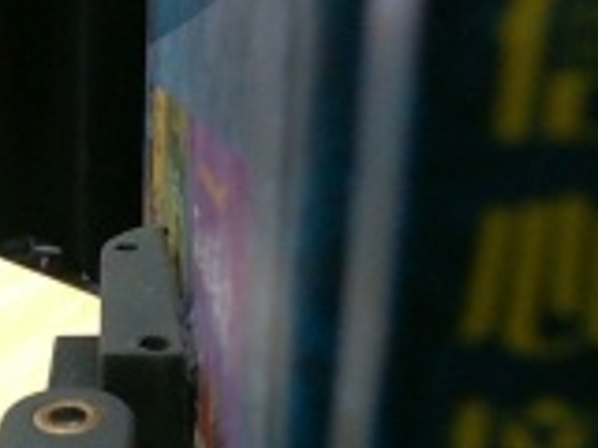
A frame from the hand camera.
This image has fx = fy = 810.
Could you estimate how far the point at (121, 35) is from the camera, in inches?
60.0 in
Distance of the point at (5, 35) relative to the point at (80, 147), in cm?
25.5 cm
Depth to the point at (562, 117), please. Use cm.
3.7 cm
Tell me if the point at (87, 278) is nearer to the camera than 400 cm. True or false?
True
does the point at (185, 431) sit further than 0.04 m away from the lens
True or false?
True
